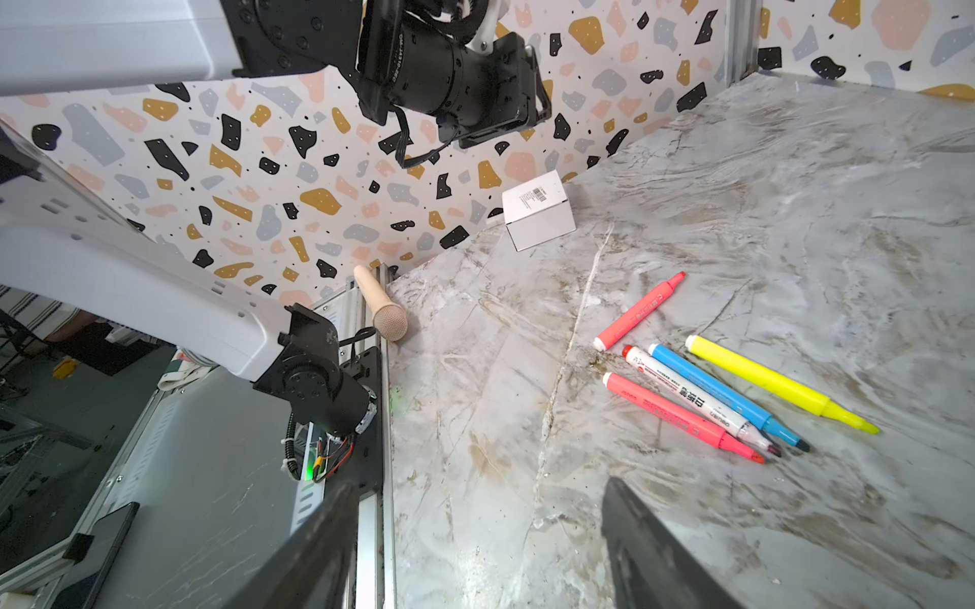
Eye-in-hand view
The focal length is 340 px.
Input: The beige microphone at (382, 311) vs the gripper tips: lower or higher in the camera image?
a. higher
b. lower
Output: a
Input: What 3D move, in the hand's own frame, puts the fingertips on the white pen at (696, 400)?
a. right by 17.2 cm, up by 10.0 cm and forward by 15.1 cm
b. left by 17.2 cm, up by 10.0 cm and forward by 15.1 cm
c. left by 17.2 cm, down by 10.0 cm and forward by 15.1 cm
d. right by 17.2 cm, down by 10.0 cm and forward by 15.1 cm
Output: d
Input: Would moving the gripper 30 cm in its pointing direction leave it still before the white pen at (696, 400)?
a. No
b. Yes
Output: a
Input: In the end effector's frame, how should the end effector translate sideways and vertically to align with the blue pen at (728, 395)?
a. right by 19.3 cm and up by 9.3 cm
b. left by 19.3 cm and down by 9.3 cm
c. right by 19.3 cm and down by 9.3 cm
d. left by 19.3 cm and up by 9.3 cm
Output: c
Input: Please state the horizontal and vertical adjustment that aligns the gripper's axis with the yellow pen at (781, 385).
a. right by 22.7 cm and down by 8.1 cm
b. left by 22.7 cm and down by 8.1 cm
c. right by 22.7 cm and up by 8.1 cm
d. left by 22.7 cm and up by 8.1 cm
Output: a
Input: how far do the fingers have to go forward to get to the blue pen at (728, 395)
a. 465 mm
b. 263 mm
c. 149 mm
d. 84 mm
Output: c
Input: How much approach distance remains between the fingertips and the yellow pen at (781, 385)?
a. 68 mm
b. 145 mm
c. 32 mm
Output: b
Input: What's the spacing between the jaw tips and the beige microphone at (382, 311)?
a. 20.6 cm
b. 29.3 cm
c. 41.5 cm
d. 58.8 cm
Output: c
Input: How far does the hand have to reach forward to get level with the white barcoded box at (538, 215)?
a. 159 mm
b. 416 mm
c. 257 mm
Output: b
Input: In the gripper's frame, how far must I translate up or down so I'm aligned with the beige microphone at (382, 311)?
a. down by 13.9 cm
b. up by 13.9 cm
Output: a
